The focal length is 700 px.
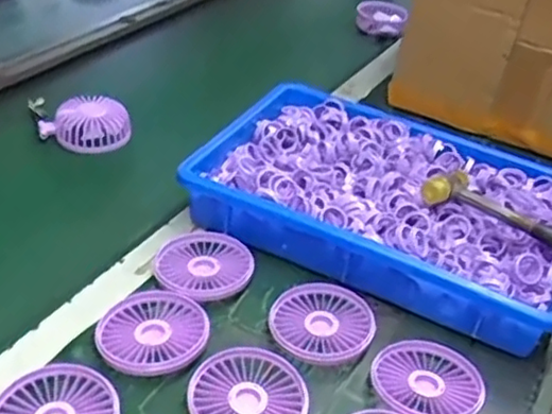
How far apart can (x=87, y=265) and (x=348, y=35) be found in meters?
0.593

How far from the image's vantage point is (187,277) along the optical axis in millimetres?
621

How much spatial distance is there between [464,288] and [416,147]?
0.213 meters

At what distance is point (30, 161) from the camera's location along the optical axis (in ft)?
3.084

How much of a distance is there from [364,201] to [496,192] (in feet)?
0.517

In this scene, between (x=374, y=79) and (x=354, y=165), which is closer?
(x=354, y=165)

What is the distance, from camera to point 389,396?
535 millimetres

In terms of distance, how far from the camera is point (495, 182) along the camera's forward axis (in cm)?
72.8

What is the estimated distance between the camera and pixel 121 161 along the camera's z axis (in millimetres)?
987

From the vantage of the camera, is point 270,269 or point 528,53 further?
point 528,53

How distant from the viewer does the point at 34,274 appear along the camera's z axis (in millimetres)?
947

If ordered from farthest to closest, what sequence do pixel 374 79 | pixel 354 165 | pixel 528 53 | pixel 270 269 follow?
1. pixel 374 79
2. pixel 528 53
3. pixel 354 165
4. pixel 270 269

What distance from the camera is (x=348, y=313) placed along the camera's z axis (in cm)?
60.7

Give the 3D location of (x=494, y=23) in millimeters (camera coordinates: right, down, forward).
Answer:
(255, -214, 820)

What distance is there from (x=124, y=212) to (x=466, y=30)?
1.706ft

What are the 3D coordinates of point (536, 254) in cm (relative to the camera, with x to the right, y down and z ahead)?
(24.1, 4.4, 64.6)

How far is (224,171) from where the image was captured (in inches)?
27.28

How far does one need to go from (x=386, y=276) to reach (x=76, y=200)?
520 millimetres

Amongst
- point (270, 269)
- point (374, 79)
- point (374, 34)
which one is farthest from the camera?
point (374, 34)

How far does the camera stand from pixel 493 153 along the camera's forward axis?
0.768m

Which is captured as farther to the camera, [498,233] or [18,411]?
[498,233]

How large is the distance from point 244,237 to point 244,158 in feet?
0.266

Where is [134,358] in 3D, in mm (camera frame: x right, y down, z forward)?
(-109, 116, 543)
